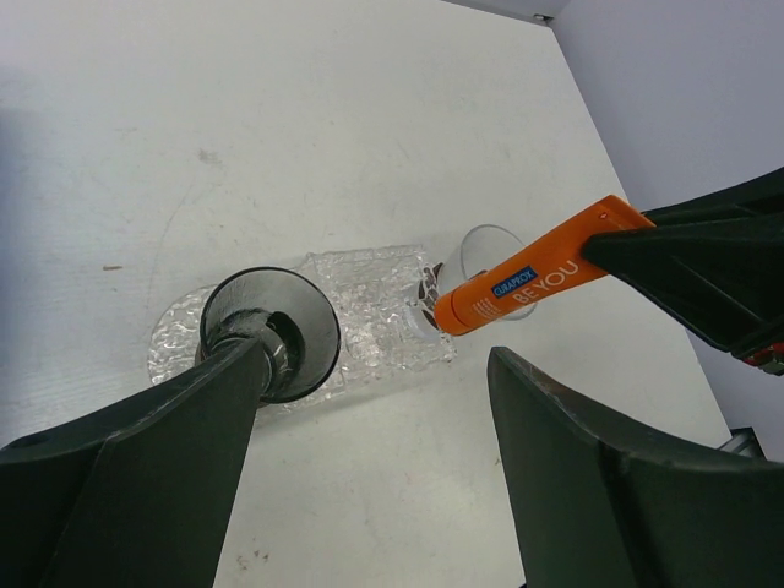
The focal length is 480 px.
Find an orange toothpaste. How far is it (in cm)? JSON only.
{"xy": [551, 266], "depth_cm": 24.3}
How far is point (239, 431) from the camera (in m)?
0.130
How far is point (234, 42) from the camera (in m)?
0.474
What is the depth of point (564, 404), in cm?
9.4
